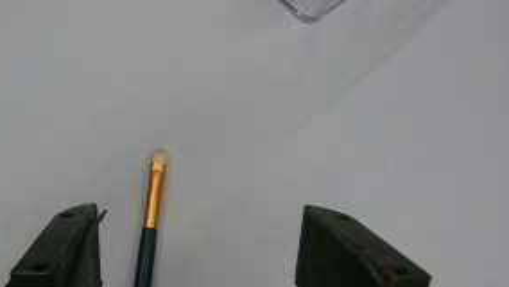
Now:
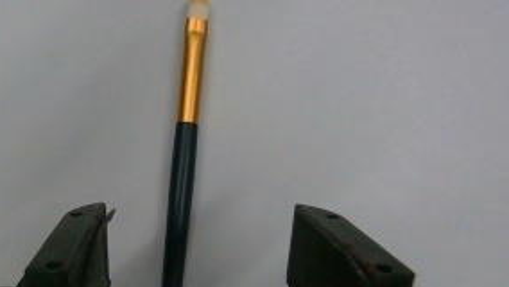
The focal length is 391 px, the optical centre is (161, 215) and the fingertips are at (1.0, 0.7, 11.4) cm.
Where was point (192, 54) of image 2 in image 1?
[154, 184]
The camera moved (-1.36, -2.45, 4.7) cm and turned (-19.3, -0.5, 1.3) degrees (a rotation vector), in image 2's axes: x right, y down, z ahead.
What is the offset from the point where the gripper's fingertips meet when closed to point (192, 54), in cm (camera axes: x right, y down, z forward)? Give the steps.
Match in image 1: (154, 184)
Lens distortion: small
Corrected for the turn = (154, 184) rotated by (19.3, 0.5, -1.3) degrees = (155, 42)
Shift in x = 155 − 192 = -37 px
Pixels from centre = 155 − 161 = -6 px
Depth = (focal length × move right − pixels from centre × move ahead) ÷ shift = (391 × (-1.36) − (-6) × 4.7) ÷ (-37) = (-531.76 − (-28.2)) ÷ (-37) = -503.56 ÷ (-37) = 13.6 cm
Right of the camera = (x − centre x) × depth ÷ focal length = (192 − 161) × 13.6 ÷ 391 = 1.1 cm
Down from the camera = (y − centre y) × depth ÷ focal length = (54 − 215) × 13.6 ÷ 391 = -5.6 cm
From the fingertips = (right, down, depth) − fingertips = (1.1, -5.6, 13.6) − (1.0, 0.7, 11.4) = (0.1, -6.3, 2.2) cm
Would closing now pinch that exact spot? no
